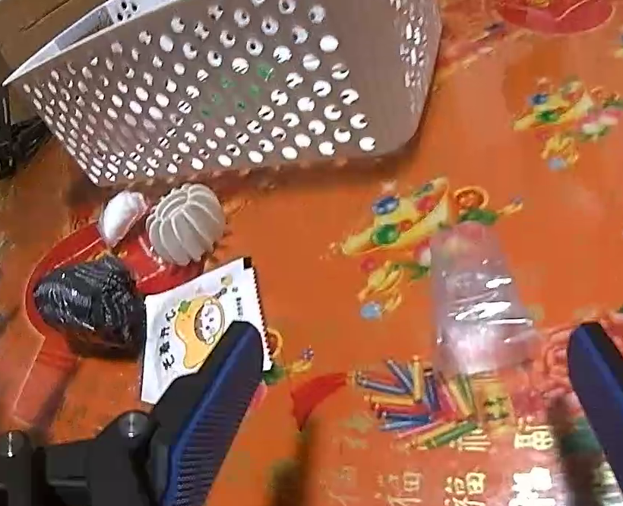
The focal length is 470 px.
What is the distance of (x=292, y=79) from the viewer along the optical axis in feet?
0.700

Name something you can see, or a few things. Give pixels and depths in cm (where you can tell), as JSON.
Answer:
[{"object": "white cartoon sachet", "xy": [204, 326], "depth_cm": 20.7}, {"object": "ribbed cream ball", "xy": [187, 223], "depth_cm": 23.4}, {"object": "clear plastic packet", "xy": [478, 303]}, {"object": "white perforated basket", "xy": [238, 75], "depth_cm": 21.5}]

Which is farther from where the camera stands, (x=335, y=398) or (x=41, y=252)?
(x=41, y=252)

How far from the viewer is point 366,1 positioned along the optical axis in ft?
0.572

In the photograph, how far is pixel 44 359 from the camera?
0.837 feet

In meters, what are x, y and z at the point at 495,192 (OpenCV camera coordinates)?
(0.087, -0.028, 0.209)

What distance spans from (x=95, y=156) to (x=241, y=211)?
13.3 cm

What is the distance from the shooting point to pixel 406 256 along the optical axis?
8.07 inches

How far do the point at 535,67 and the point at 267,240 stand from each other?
0.207m

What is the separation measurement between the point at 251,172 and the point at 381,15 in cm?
13.9

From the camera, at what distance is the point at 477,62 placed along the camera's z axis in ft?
0.962

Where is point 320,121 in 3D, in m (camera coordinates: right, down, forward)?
(0.004, -0.066, 0.229)

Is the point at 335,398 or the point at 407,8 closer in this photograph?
the point at 335,398

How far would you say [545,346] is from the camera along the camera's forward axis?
0.496 ft

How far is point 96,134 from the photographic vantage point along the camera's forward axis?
0.284 metres

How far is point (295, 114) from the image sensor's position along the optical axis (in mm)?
232

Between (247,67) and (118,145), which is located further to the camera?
(118,145)

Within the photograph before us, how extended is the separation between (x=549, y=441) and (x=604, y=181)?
0.128 m
